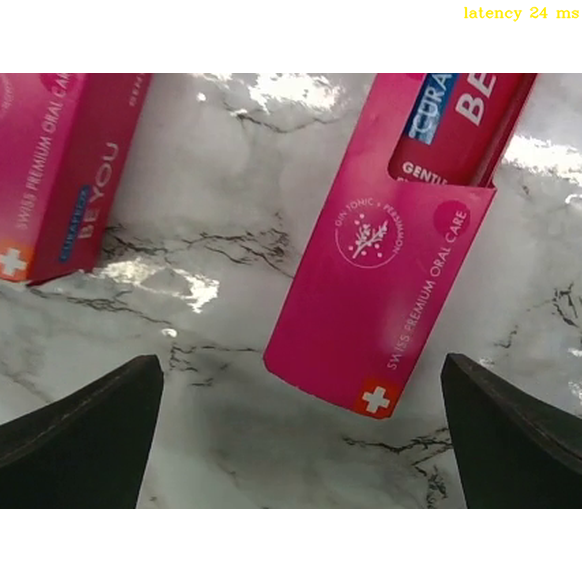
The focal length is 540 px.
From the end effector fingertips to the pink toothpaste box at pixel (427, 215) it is 56 mm.
